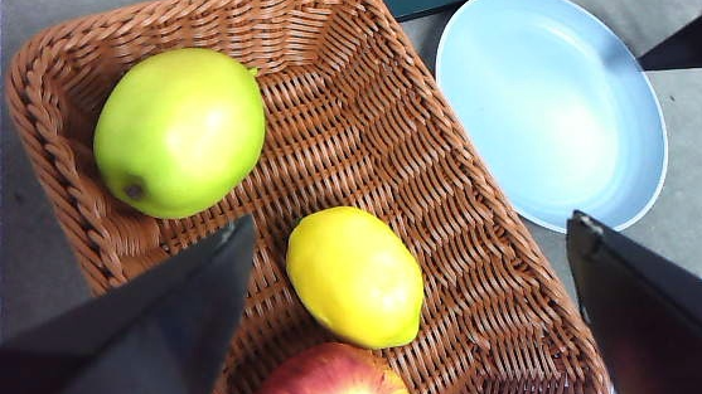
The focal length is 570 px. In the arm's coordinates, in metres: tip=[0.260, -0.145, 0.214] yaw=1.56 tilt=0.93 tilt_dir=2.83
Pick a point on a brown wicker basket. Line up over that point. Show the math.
Brown wicker basket: at (415, 180)
Where the gripper would land: (273, 348)
Error right in the image ~ 0.070 m
Error up in the image ~ 0.094 m
Image right, in the arm's axes = (cos(yaw), sin(yaw)) = (cos(1.56), sin(1.56)) = (0.011, 1.000)
Image up, in the arm's axes = (-sin(yaw), cos(yaw)) = (-1.000, 0.011)
Move = error right * image right + error up * image up = 0.070 * (0.011, 1.000) + 0.094 * (-1.000, 0.011) = (-0.093, 0.071) m
New position = tip + move = (0.260, -0.145) + (-0.093, 0.071) = (0.167, -0.074) m
Distance to move = sqrt((-0.093)**2 + 0.071**2) = 0.117 m
Lined up to begin with (within 0.02 m)? 0.117 >= 0.02, so no
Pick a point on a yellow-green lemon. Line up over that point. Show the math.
Yellow-green lemon: at (353, 276)
Where the gripper would land: (273, 348)
Error right in the image ~ 0.025 m
Error up in the image ~ 0.024 m
Image right, in the arm's axes = (cos(yaw), sin(yaw)) = (cos(1.56), sin(1.56)) = (0.011, 1.000)
Image up, in the arm's axes = (-sin(yaw), cos(yaw)) = (-1.000, 0.011)
Move = error right * image right + error up * image up = 0.025 * (0.011, 1.000) + 0.024 * (-1.000, 0.011) = (-0.024, 0.025) m
New position = tip + move = (0.260, -0.145) + (-0.024, 0.025) = (0.236, -0.120) m
Distance to move = sqrt((-0.024)**2 + 0.025**2) = 0.035 m
Lined up to begin with (within 0.02 m)? 0.035 >= 0.02, so no
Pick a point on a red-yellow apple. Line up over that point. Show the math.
Red-yellow apple: at (332, 387)
Where the gripper would land: (273, 348)
Error right in the image ~ 0.019 m
Error up in the image ~ -0.022 m
Image right, in the arm's axes = (cos(yaw), sin(yaw)) = (cos(1.56), sin(1.56)) = (0.011, 1.000)
Image up, in the arm's axes = (-sin(yaw), cos(yaw)) = (-1.000, 0.011)
Move = error right * image right + error up * image up = 0.019 * (0.011, 1.000) + (-0.022) * (-1.000, 0.011) = (0.022, 0.019) m
New position = tip + move = (0.260, -0.145) + (0.022, 0.019) = (0.282, -0.126) m
Distance to move = sqrt(0.022**2 + 0.019**2) = 0.029 m
Lined up to begin with (within 0.02 m)? 0.029 >= 0.02, so no
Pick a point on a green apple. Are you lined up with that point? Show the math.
Green apple: at (180, 131)
Where the gripper would land: (273, 348)
Error right in the image ~ -0.061 m
Error up in the image ~ 0.075 m
Image right, in the arm's axes = (cos(yaw), sin(yaw)) = (cos(1.56), sin(1.56)) = (0.011, 1.000)
Image up, in the arm's axes = (-sin(yaw), cos(yaw)) = (-1.000, 0.011)
Move = error right * image right + error up * image up = -0.061 * (0.011, 1.000) + 0.075 * (-1.000, 0.011) = (-0.076, -0.060) m
New position = tip + move = (0.260, -0.145) + (-0.076, -0.060) = (0.184, -0.205) m
Distance to move = sqrt((-0.076)**2 + (-0.060)**2) = 0.097 m
Lined up (within 0.02 m)? 0.097 >= 0.02, so no
